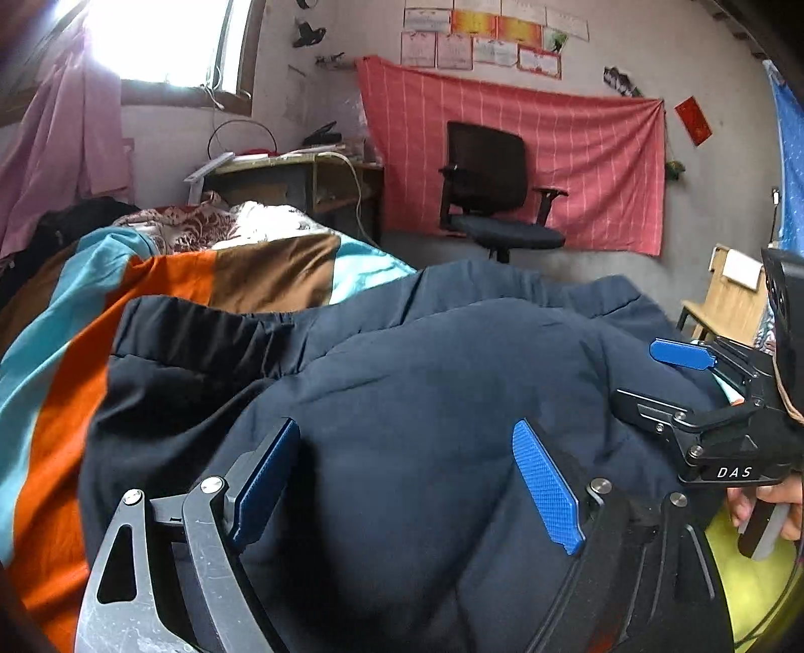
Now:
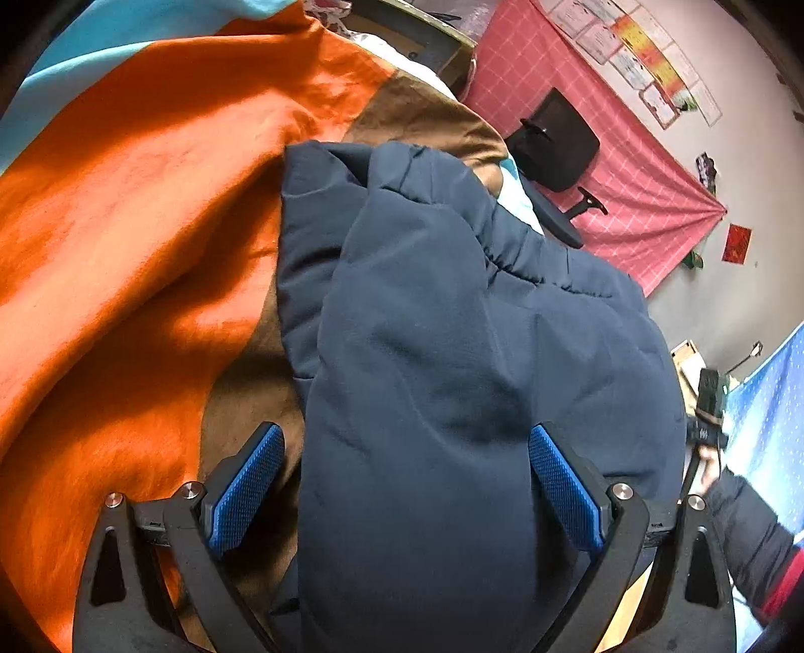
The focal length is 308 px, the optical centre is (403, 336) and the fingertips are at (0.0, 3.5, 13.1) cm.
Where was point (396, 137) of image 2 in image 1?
[237, 302]
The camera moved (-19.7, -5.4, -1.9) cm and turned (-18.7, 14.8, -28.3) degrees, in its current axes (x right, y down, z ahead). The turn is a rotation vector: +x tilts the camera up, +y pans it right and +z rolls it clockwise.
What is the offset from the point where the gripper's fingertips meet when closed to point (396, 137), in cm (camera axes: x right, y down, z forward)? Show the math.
In image 1: (237, 302)
Lens distortion: too large to triangulate
Depth by eye ≈ 24.3 cm
Right of the camera ≈ -0.7 cm
Down from the camera ≈ -18.5 cm
From the fingertips = (right, down, depth) - fingertips = (-0.7, -18.5, 24.3) - (0.0, 3.5, 13.1) = (-0.7, -22.0, 11.2) cm
If I closed now, would that point be between the fingertips? no
